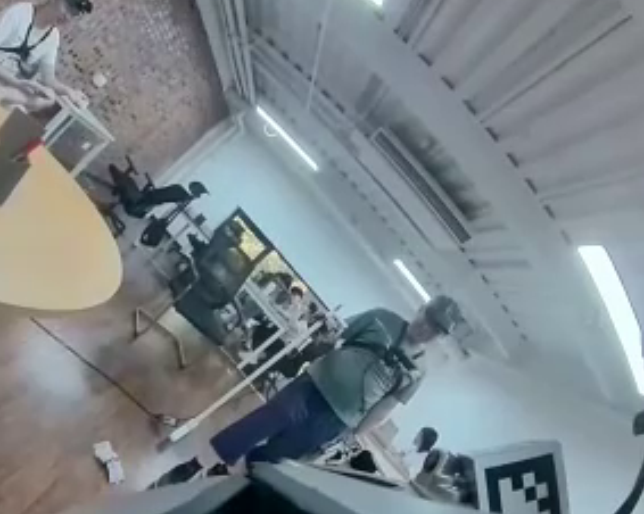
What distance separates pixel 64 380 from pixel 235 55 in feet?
13.361

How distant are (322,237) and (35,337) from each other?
3995 millimetres

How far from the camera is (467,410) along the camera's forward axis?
4.169 metres

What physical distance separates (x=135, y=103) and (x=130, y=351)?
10.058 ft

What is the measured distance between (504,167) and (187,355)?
2852mm

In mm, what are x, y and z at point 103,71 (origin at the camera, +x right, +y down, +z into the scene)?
(-1995, -1880, 2730)

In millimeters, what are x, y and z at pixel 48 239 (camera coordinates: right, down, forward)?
(-533, -50, 548)

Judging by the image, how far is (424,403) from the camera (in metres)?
4.676

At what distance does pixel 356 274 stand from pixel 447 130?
2.692 m

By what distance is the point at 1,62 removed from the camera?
1.269 metres

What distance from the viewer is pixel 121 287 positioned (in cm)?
243.6

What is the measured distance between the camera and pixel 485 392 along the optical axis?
4.166 m

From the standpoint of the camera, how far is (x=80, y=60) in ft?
7.856

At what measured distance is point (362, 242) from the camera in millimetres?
4897

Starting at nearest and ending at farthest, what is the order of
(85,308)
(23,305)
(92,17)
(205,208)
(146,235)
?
(23,305) < (85,308) < (92,17) < (146,235) < (205,208)

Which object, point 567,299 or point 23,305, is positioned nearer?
point 23,305

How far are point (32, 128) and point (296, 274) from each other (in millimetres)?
4347

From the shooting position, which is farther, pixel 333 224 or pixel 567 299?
pixel 333 224

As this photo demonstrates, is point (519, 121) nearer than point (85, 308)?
No

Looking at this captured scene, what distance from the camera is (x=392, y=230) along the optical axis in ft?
16.041

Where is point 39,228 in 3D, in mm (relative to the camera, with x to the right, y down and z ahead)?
(-557, -75, 547)

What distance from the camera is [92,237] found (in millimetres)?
766

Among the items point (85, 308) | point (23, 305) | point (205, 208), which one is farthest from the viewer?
point (205, 208)
